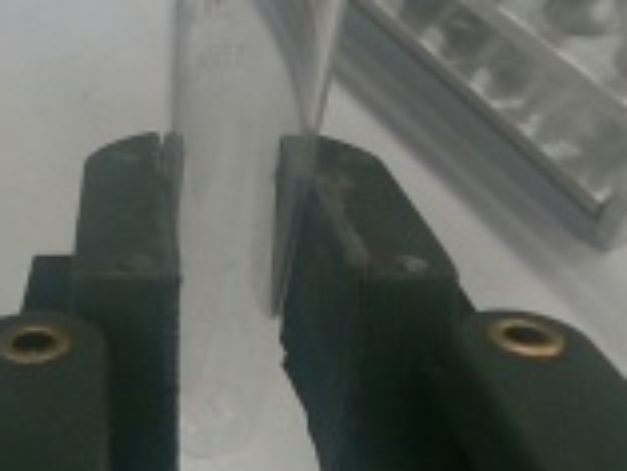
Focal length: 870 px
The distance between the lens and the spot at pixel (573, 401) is 2.7 in.
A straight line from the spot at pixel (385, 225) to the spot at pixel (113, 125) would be 7.3 in long.
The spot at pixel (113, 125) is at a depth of 10.1 in.
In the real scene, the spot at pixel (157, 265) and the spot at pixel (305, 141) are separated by 0.7 in, point to point.
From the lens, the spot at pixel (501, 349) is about 2.9 in away.
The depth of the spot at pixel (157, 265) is 3.0 in.
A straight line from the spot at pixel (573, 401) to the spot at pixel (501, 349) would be 0.3 in long.
